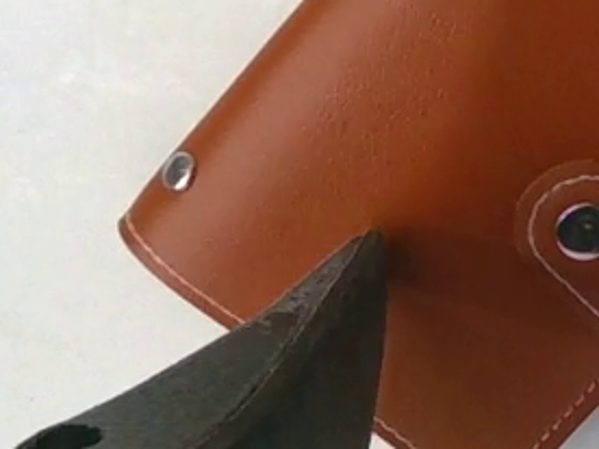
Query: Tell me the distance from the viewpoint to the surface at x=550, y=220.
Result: ~14.3 centimeters
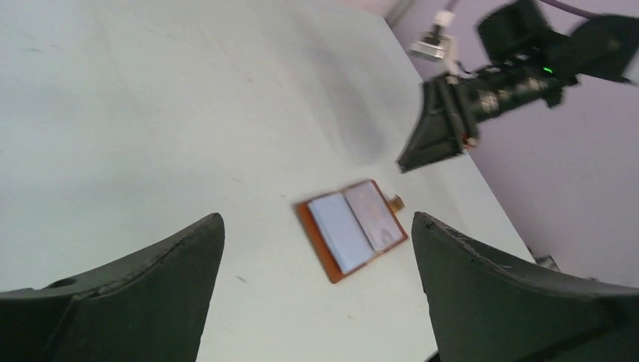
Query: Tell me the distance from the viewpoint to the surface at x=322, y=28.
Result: ~66.3 centimeters
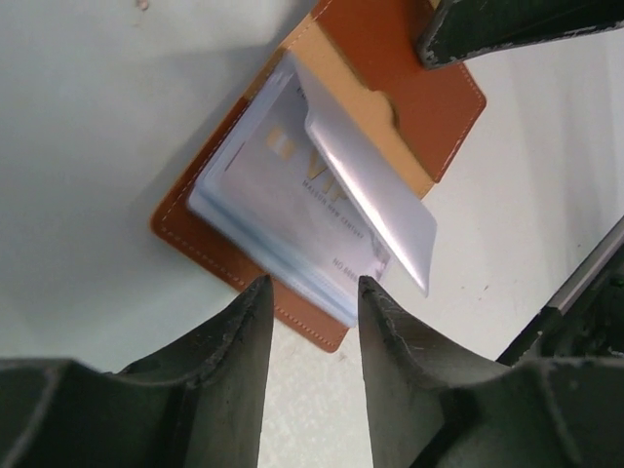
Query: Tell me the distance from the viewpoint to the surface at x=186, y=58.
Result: ~14.3 centimeters
